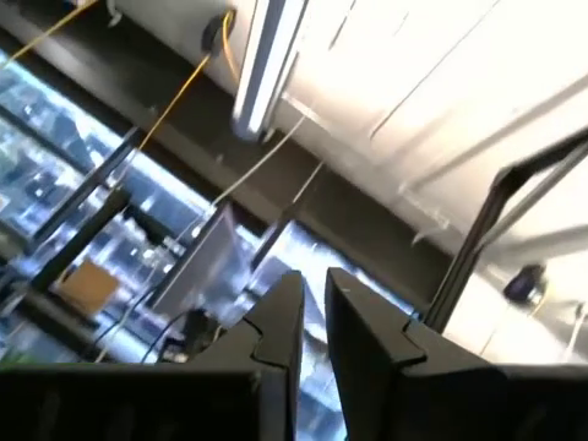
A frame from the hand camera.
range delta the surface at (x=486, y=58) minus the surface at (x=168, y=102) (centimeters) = -136
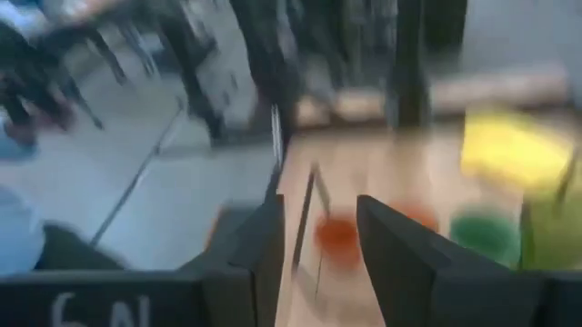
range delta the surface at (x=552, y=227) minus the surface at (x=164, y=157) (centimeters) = -201
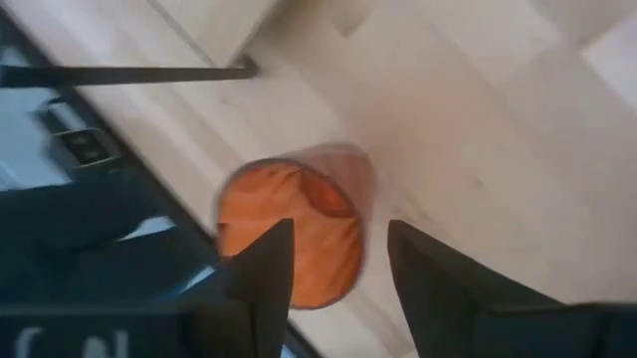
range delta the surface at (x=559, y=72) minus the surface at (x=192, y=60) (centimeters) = -8
